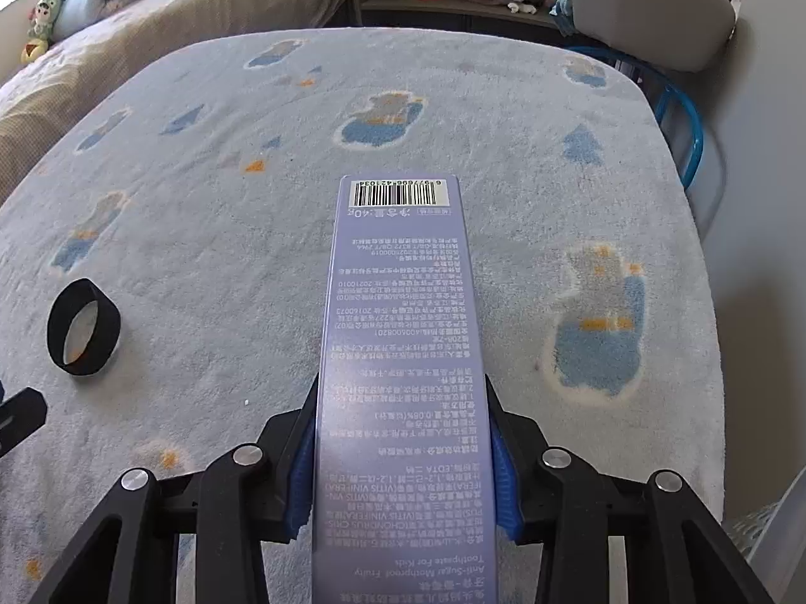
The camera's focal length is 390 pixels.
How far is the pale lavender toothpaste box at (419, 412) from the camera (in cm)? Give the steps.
Actual size ≈ 4.3 cm
Endpoints: (316, 413), (488, 412)
Size in the image = √((488 - 316)² + (413 - 412)²) = 172 px
Depth = focal length · actual size / size in the image = 390 · 4.3 / 172 = 9.8 cm
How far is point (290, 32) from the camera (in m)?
0.44
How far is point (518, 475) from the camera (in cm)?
7.3
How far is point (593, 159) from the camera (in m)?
0.24
